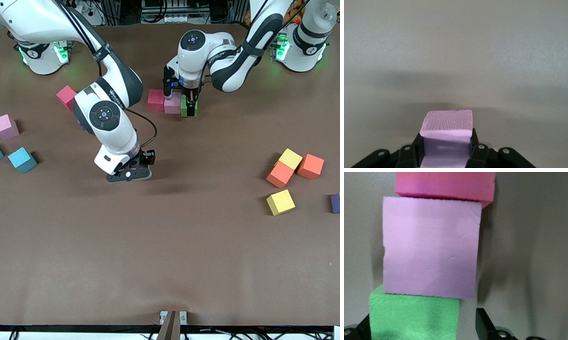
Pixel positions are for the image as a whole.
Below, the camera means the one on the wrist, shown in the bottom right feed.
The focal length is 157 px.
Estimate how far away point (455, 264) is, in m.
0.10
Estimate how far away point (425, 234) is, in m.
0.10
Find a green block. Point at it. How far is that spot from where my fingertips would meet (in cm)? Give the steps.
Where the fingertips would meet: at (430, 316), depth ≈ 16.4 cm
Green block: at (414, 324), depth ≈ 10.6 cm
Ahead = object depth - fingertip depth = 10.6 - 16.4 = -5.8 cm
Right of the fingertips ≈ -0.7 cm
Down from the fingertips ≈ -1.7 cm
Total distance = √(ahead² + right² + down²) = √((-5.8)² + (-0.7)² + (-1.7)²) = 6.1 cm
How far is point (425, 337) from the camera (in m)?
0.11
